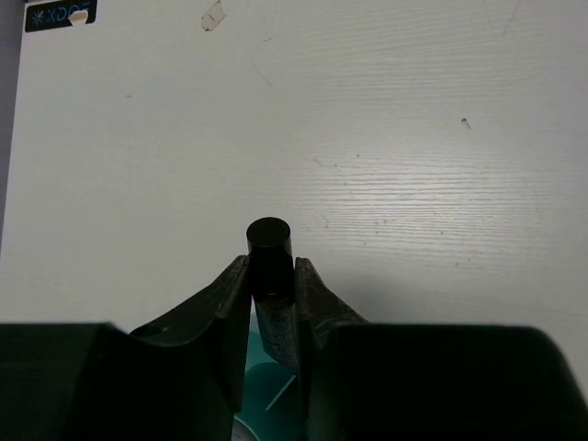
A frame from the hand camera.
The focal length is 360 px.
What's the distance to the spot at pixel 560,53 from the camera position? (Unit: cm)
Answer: 27.1
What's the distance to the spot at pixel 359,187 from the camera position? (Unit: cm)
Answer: 30.9
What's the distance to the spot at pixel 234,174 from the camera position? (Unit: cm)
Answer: 34.5
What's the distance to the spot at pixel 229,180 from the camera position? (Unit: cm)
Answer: 34.6
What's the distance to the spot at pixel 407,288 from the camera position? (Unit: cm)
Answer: 29.2
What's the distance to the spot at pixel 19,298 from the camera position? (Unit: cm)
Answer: 41.9
